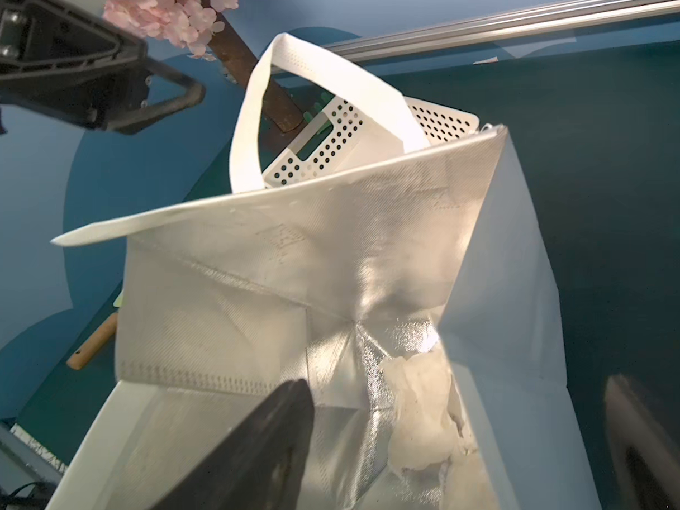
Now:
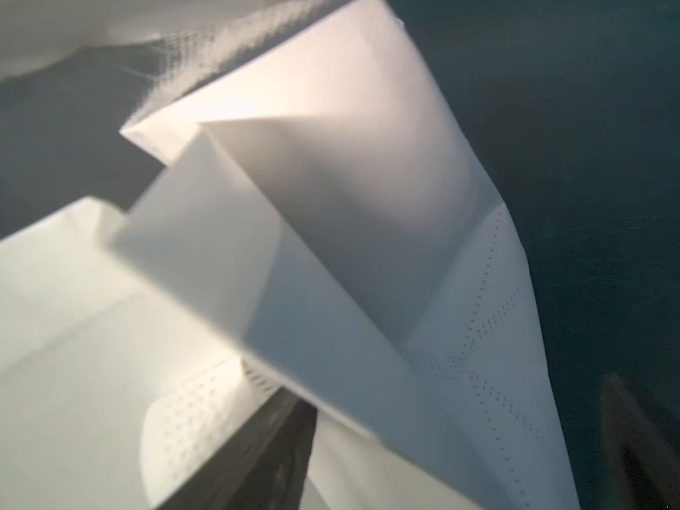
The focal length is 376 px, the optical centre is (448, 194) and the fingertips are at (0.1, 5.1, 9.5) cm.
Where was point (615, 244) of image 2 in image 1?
[626, 297]
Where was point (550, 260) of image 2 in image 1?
[575, 304]
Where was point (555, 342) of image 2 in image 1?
[576, 364]
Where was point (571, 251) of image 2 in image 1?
[593, 298]
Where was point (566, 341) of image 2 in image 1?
[585, 365]
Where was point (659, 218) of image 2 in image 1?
[660, 281]
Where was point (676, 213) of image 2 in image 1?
[673, 280]
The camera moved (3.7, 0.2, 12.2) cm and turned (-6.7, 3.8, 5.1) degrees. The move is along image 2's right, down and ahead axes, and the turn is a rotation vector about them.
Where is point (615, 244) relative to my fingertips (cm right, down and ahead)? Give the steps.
In image 1: (626, 297)
Lens distortion: small, but non-square pixels can throw off triangulation
Estimated depth ≈ 28.1 cm
Right of the camera ≈ 12.4 cm
Down from the camera ≈ 3.5 cm
Offset = (right, down, depth) − fingertips = (12.4, 3.5, 28.1) − (0.1, 5.1, 9.5) = (12.3, -1.6, 18.6) cm
Would the fingertips close on that exact spot? no
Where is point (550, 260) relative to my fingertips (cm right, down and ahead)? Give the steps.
In image 1: (575, 304)
Lens distortion: small, but non-square pixels can throw off triangulation
Estimated depth ≈ 29.2 cm
Right of the camera ≈ 7.8 cm
Down from the camera ≈ 4.8 cm
Offset = (right, down, depth) − fingertips = (7.8, 4.8, 29.2) − (0.1, 5.1, 9.5) = (7.7, -0.3, 19.7) cm
Would the fingertips close on that exact spot? no
